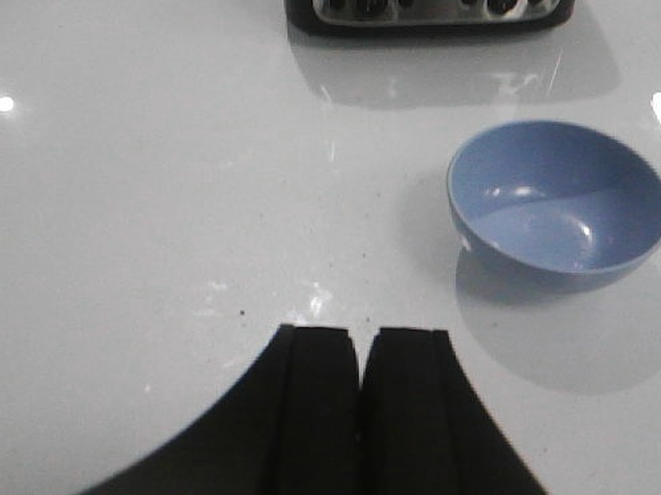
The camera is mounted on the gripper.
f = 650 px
1. Of the point at x=325, y=432 and the point at x=547, y=486, which has the smaller depth? Answer in a sentence.
The point at x=325, y=432 is closer to the camera.
2. How far is the point at x=143, y=316 located from the point at x=325, y=432? Roughly is fine. Answer in a sentence.
I'd say 35 centimetres.
3. Now determine: the point at x=134, y=111 or the point at x=587, y=250, which is farther from the camera? Tell me briefly.
Farther: the point at x=134, y=111
4. How far apart are the point at x=134, y=111 and the point at x=587, y=250 in real space, point to point? Roughly is fine. Tell me briefly.
About 37 centimetres, straight-line.
